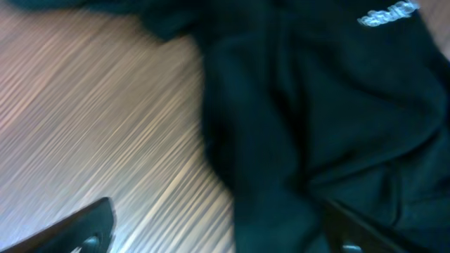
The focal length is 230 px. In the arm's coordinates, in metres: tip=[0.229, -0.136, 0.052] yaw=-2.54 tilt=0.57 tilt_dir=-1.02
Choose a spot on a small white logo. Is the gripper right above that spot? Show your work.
Small white logo: at (402, 13)
Where the gripper would land: (219, 189)
Error right in the image ≈ 0.142 m
Error up in the image ≈ 0.134 m
Image right, in the arm's axes = (cos(yaw), sin(yaw)) = (cos(-2.54), sin(-2.54)) = (-0.824, -0.566)
Image up, in the arm's axes = (-sin(yaw), cos(yaw)) = (0.566, -0.824)
Move = error right × image right + error up × image up = 0.142 × (-0.824, -0.566) + 0.134 × (0.566, -0.824) = (-0.041, -0.191) m
Goal = tip + move = (0.229, -0.136) + (-0.041, -0.191) = (0.188, -0.327) m
Length of the move = √((-0.041)² + (-0.191)²) = 0.195 m
Lined up (within 0.02 m)? 0.195 ≥ 0.02, so no
